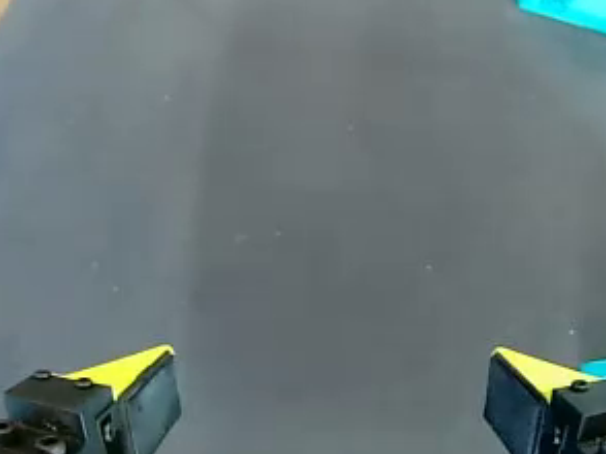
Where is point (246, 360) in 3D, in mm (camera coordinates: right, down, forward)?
(-43, 100, 314)

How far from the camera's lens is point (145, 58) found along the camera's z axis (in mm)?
384

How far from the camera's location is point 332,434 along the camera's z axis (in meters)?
0.301

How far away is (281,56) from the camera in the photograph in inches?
15.37

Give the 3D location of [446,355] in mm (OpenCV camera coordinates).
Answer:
(112, 103, 321)

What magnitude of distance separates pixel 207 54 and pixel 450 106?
0.239 meters

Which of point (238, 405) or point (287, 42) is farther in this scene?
point (287, 42)

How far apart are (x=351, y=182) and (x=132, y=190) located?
0.604 feet

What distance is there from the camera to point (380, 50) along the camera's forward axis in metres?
0.399

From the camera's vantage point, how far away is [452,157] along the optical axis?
36.9 centimetres

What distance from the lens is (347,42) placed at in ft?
1.310

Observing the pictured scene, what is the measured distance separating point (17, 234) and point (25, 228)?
10mm

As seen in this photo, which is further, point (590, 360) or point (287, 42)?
point (287, 42)

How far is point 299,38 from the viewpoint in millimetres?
398

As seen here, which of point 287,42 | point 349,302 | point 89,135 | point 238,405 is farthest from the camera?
point 287,42

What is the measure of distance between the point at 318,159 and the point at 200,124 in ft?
0.354

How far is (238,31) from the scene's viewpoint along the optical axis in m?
0.398

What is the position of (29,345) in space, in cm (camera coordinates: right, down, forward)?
(-22.9, 10.2, 30.3)

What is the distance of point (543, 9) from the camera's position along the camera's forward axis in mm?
425

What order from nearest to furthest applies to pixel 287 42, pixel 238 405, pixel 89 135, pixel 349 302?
pixel 238 405 → pixel 349 302 → pixel 89 135 → pixel 287 42

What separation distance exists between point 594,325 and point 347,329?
0.235 m

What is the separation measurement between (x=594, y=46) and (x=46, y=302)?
2.180ft

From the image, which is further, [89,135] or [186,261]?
[89,135]
